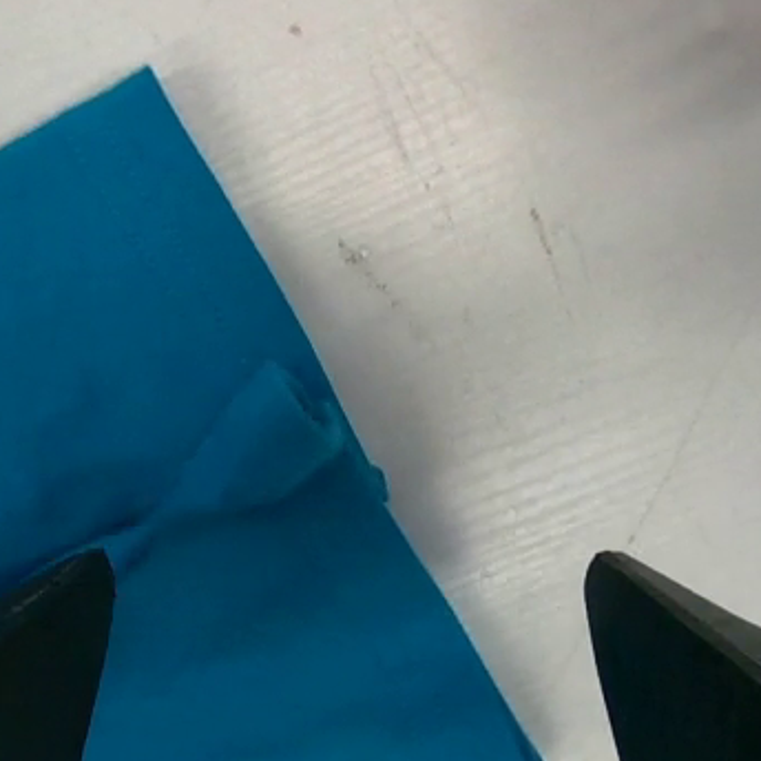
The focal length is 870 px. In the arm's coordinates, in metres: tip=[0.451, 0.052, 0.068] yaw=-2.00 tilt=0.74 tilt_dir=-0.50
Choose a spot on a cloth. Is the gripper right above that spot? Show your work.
Cloth: pixel (60, 361)
Going straight down, the gripper lands at: (333, 511)
Gap right in the image ~ -0.060 m
Gap up in the image ~ 0.035 m
Image right, in the arm's axes = (cos(yaw), sin(yaw)) = (cos(-2.00), sin(-2.00)) = (-0.416, -0.909)
Image up, in the arm's axes = (-sin(yaw), cos(yaw)) = (0.909, -0.416)
Move = gap right * image right + gap up * image up = -0.060 * (-0.416, -0.909) + 0.035 * (0.909, -0.416) = (0.057, 0.040) m
New position = tip + move = (0.451, 0.052) + (0.057, 0.040) = (0.508, 0.092) m
Distance to move = sqrt(0.057**2 + 0.040**2) = 0.070 m
Lined up (within 0.02 m)? 0.070 >= 0.02, so no
